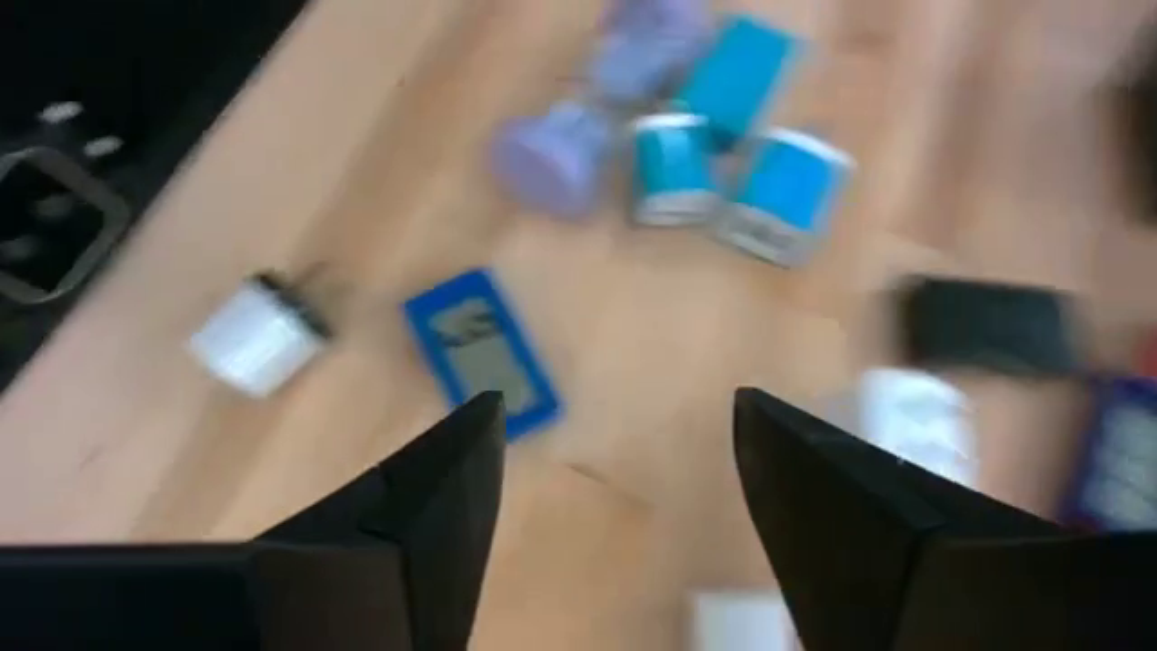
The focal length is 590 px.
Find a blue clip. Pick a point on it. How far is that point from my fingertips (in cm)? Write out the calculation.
Where the fingertips would meet: at (632, 420), depth ≈ 10.9 cm
Blue clip: at (481, 351), depth ≈ 21.1 cm
Forward = object depth - fingertip depth = 21.1 - 10.9 = 10.2 cm
Right of the fingertips ≈ -4.4 cm
Down from the fingertips ≈ -0.7 cm
Total distance = √(forward² + right² + down²) = √(10.2² + (-4.4)² + (-0.7)²) = 11.1 cm
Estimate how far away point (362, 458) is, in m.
0.21
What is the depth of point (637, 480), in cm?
20.8
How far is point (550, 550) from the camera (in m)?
0.20
